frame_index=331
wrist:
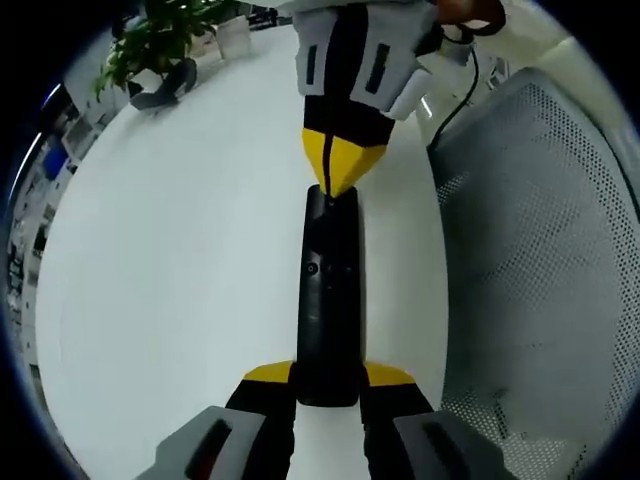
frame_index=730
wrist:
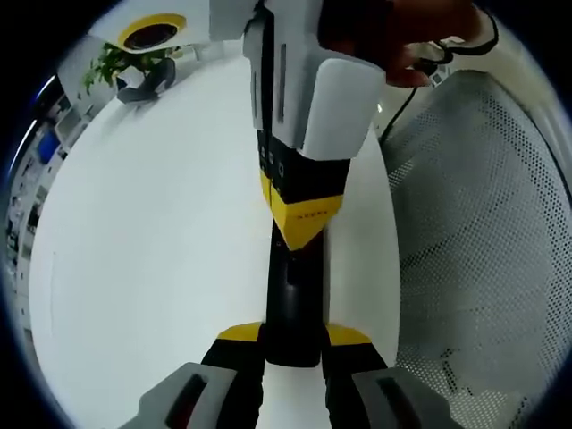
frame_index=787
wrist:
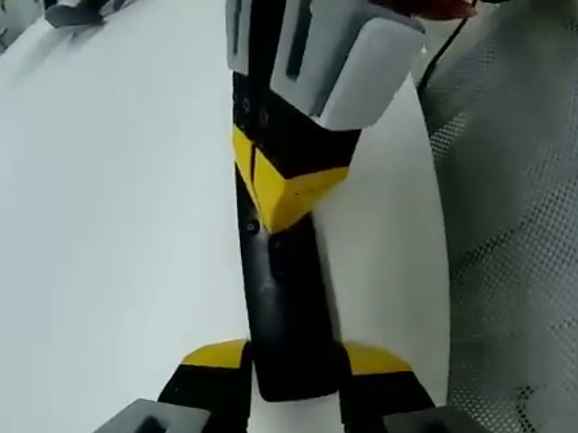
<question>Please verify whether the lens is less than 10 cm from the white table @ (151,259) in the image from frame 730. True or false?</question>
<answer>False</answer>
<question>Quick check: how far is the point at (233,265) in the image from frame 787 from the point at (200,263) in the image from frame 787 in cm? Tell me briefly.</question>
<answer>About 1.8 cm apart.</answer>
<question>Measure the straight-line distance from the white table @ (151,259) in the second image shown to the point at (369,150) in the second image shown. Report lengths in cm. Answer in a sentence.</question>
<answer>My estimate is 24.5 cm.</answer>
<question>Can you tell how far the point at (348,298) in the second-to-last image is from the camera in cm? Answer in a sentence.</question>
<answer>The camera is 12.5 cm from the point at (348,298) in the second-to-last image.</answer>
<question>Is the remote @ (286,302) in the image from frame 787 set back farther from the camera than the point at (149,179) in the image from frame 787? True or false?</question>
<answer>False</answer>
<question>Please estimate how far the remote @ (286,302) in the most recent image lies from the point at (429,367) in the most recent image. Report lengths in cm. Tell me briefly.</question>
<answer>Somewhere around 8.1 cm.</answer>
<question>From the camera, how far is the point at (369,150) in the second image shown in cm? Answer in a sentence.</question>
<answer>The point at (369,150) in the second image shown sits about 17.9 cm away.</answer>
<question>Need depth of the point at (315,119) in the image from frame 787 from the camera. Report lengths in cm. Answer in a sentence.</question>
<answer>The depth is 6.6 cm.</answer>
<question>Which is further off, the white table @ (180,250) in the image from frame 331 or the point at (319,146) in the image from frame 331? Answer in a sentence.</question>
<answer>The white table @ (180,250) in the image from frame 331 is further away.</answer>
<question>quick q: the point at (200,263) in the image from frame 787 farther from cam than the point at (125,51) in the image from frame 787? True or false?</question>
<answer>False</answer>
